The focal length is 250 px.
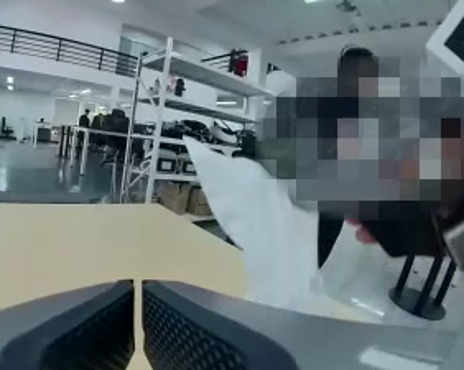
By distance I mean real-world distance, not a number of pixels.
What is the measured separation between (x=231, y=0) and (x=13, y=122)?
4650 millimetres

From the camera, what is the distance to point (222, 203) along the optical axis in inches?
8.37

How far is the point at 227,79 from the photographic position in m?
2.798

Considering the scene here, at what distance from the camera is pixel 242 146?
2823mm

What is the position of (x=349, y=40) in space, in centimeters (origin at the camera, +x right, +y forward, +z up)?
(179.6, 333.2, 195.9)

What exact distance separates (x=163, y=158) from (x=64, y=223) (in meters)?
1.923

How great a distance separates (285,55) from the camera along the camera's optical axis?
13.195 ft

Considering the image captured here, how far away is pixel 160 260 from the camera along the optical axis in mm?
519

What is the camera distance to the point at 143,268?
1.526 ft

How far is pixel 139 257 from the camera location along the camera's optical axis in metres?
0.507

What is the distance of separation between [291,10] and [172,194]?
2.728 metres

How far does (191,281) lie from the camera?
18.42 inches

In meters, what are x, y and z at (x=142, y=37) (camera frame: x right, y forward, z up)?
(-1.671, 4.406, 3.109)

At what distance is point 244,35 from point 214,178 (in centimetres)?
389.5
